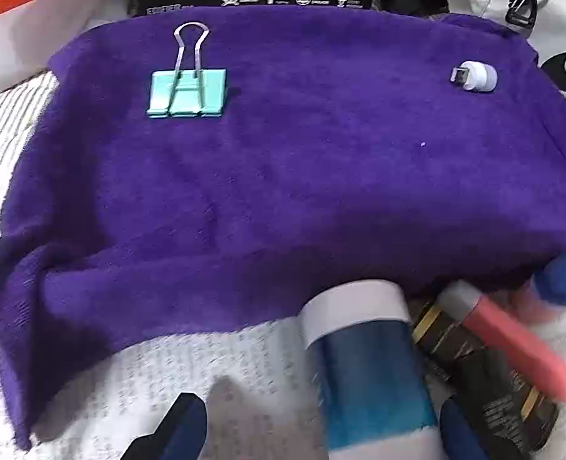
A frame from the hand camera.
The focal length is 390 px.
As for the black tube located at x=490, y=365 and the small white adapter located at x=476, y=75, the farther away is the small white adapter.
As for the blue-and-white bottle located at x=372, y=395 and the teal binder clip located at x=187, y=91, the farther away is the teal binder clip.
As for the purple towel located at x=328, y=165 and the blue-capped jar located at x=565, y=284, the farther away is the purple towel.
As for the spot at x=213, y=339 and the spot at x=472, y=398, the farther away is the spot at x=213, y=339.
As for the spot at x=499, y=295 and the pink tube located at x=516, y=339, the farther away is the spot at x=499, y=295.
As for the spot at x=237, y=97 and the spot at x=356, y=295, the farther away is the spot at x=237, y=97.
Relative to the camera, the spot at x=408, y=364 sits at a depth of 10.3 cm.
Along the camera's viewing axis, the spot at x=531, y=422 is 11.0 cm out.
